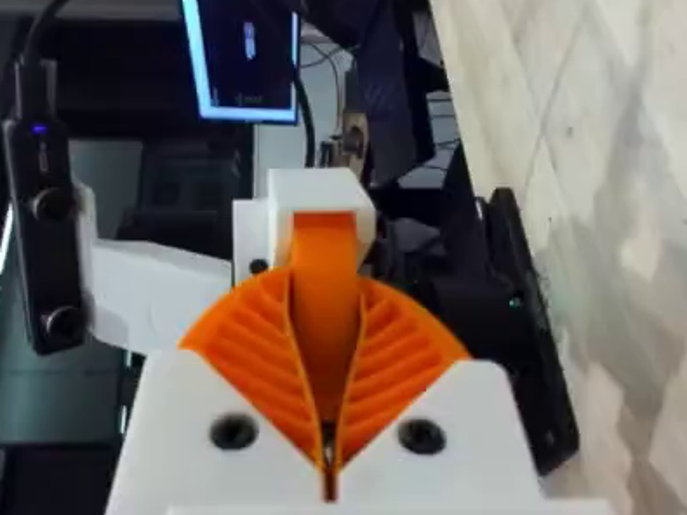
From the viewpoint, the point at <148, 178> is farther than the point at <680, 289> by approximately 303.4 cm.
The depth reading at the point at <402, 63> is 87.7 cm.
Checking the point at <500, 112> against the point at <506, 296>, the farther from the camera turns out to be the point at <500, 112>.
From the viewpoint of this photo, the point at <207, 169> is 337.5 cm away.
